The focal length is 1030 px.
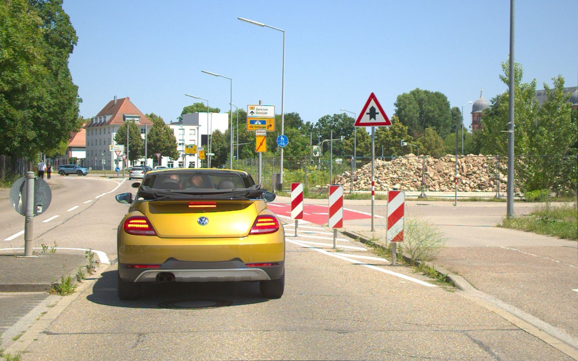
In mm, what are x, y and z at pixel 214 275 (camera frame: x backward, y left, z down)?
(-10001, 706, 949)

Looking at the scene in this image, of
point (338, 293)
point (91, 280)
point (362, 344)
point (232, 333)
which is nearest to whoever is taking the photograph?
point (362, 344)

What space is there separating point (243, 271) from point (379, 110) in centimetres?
1247

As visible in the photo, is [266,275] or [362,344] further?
[266,275]

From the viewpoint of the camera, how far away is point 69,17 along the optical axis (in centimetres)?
6613

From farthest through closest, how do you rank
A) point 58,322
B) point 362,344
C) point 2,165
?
1. point 2,165
2. point 58,322
3. point 362,344

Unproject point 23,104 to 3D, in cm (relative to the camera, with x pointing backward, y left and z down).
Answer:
(-4864, 1244, -339)

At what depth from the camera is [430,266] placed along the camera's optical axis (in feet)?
47.2

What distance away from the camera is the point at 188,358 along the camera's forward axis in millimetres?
8018

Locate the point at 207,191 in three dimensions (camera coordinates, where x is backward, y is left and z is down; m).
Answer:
(-11.50, 0.89, 0.16)

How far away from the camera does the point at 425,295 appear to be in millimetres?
11719

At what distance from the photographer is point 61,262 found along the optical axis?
1426 cm

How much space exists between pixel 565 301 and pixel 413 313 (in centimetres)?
189

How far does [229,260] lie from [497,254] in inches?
288

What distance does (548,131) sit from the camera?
46494mm

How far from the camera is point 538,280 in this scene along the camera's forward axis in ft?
41.9

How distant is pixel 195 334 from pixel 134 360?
1184 millimetres

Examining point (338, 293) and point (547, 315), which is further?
point (338, 293)

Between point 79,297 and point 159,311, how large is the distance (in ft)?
5.45

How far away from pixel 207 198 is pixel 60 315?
1.87m

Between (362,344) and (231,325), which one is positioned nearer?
(362,344)

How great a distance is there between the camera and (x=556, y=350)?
27.5 feet

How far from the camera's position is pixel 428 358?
7981 mm
